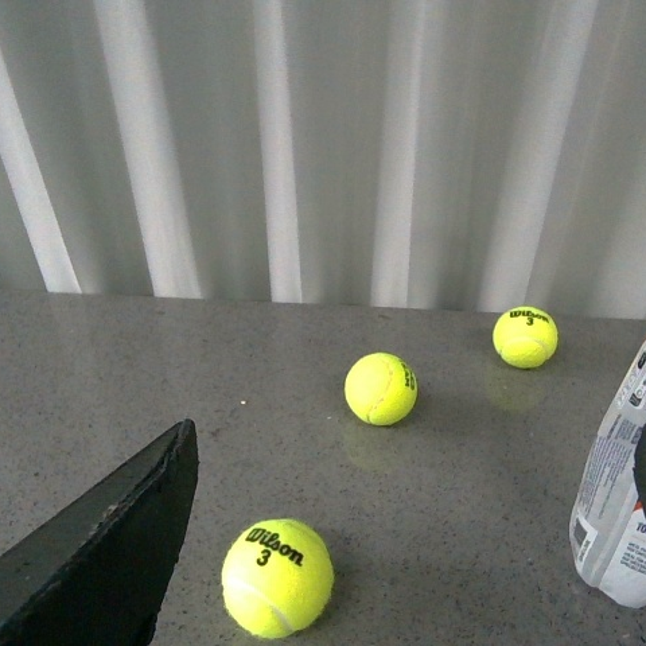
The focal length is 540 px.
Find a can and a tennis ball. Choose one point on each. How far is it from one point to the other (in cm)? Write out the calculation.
Can: pixel (622, 469), depth ≈ 32.5 cm
Tennis ball: pixel (276, 578), depth ≈ 30.7 cm
Difference in the image plane ≈ 21.5 cm
Depth difference = 32.5 - 30.7 = 1.8 cm
Total distance = √(difference in the image plane² + depth difference²) = √(21.5² + 1.8²) = 21.6 cm
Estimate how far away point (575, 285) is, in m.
0.706
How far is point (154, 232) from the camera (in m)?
0.651
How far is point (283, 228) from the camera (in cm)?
64.6
